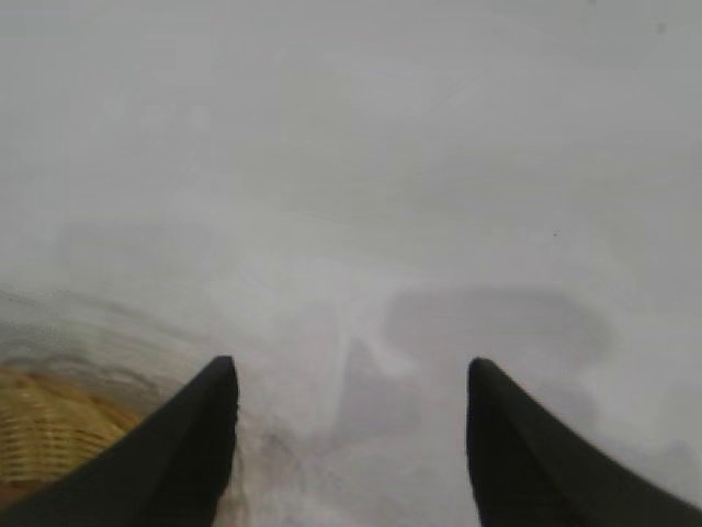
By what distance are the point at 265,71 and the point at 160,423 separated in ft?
0.809

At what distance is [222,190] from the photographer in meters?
0.282

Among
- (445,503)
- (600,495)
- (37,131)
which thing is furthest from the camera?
(37,131)

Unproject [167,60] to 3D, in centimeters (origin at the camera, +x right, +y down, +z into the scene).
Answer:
(-10.3, -10.5, 31.2)

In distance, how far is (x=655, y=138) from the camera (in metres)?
0.250

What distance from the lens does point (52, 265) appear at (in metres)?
0.286

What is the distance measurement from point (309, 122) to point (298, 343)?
0.114 metres

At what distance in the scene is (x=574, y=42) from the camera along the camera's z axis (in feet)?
0.879

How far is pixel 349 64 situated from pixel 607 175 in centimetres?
13.8

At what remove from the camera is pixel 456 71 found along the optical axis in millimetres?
279

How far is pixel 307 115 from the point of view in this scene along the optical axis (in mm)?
290

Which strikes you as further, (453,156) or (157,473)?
(453,156)

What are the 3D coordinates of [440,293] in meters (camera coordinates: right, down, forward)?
(0.038, 0.019, 0.250)

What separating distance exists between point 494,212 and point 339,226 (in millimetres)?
72

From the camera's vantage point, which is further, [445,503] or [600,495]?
[445,503]

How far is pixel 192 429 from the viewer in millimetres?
88

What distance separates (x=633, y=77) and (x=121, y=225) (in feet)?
0.834

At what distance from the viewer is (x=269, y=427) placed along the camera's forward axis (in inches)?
9.53

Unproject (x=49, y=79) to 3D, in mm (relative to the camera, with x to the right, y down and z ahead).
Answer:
(-173, -98, 323)

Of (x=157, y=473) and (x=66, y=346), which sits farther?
(x=66, y=346)

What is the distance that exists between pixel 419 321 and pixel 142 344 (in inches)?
5.12

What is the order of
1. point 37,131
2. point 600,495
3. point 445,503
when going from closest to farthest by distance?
point 600,495, point 445,503, point 37,131

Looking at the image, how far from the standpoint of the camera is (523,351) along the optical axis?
238 mm
